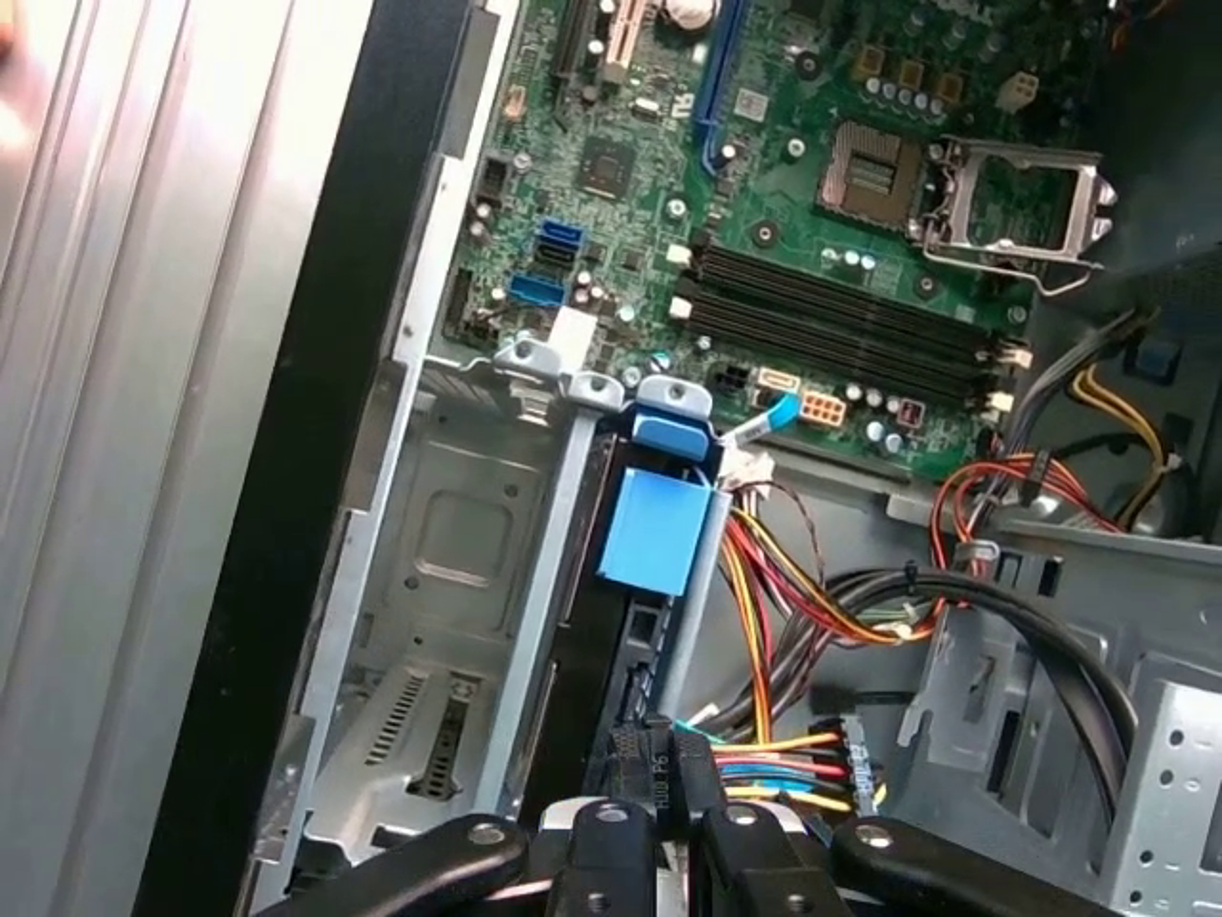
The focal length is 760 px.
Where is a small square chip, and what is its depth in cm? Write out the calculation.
Location: (604, 172)
Endpoints: (599, 196), (612, 142)
Size in the image = √((612 - 599)² + (196 - 142)²) = 56 px
Real size ≈ 2.3 cm
Distance from the camera = focal length × real size / size in the image = 760 × 2.3 / 56 = 31.2 cm
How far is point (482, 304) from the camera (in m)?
0.307
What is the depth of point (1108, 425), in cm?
34.4
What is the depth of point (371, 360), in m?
0.151
